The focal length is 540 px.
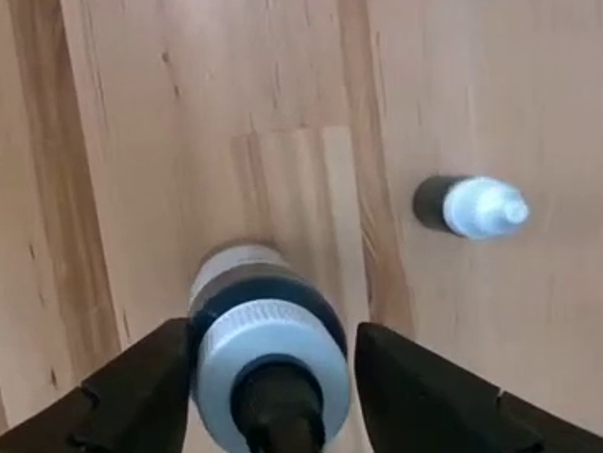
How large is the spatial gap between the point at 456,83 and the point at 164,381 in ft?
0.52

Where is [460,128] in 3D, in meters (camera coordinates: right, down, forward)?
(0.055, -0.034, 0.199)

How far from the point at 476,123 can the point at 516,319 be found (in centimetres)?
7.4

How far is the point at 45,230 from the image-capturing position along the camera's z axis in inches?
6.96

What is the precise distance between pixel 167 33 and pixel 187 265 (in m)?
0.08

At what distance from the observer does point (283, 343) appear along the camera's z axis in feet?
0.31

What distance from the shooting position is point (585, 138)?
8.13 inches

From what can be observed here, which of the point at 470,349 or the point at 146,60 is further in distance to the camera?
the point at 470,349

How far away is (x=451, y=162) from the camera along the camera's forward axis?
0.654ft

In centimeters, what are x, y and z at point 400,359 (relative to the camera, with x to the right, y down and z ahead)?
(1.6, 2.2, 8.9)

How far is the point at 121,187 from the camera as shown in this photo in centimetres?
18.0

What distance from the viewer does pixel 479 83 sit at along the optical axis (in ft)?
0.65

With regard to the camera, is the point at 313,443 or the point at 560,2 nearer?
the point at 313,443

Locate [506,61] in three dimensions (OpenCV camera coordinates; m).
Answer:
(0.070, -0.057, 0.198)

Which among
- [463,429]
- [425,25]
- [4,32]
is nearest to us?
[463,429]

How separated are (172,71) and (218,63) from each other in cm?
1.6

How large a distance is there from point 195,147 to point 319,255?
58 millimetres

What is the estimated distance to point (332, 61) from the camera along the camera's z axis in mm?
189

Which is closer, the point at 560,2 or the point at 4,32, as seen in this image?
the point at 4,32

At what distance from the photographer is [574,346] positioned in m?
0.21

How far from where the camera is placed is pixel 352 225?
0.639 feet

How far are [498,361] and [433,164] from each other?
0.08 metres

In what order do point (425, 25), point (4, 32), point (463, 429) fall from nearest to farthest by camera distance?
point (463, 429), point (4, 32), point (425, 25)
